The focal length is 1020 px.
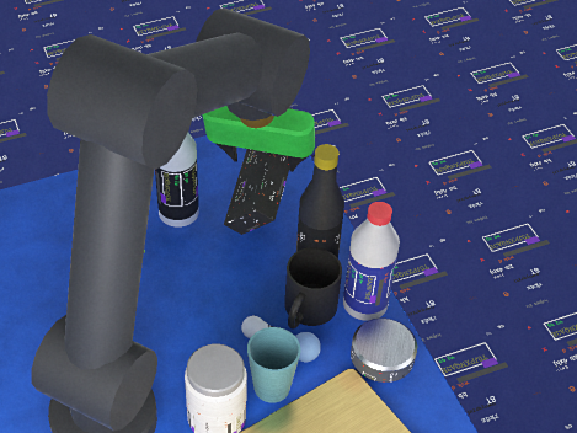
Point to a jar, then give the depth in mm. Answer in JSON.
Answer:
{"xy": [215, 393], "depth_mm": 1197}

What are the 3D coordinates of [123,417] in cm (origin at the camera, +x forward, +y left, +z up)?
(119.2, 19.5, -23.8)

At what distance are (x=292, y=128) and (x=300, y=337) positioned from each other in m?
0.277

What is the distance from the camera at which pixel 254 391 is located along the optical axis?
4.379ft

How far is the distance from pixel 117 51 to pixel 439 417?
0.642 metres

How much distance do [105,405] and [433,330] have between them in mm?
1384

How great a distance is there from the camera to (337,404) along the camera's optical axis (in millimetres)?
1314

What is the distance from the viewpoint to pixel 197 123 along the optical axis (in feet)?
9.385

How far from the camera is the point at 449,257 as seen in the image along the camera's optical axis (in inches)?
101.12

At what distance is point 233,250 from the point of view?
1495mm

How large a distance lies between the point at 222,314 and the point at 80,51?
53.0 cm

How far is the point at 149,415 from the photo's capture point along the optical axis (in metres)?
1.264

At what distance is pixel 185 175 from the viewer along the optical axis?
1.445m

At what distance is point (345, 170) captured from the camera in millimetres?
2758

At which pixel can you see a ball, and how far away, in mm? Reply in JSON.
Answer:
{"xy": [308, 346], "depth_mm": 1342}

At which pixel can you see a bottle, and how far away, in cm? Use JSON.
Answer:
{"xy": [179, 186], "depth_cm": 145.6}

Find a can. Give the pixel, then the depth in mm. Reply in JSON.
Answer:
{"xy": [383, 349], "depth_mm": 1346}

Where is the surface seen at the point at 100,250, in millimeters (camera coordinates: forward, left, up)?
(1069, 199, -36)
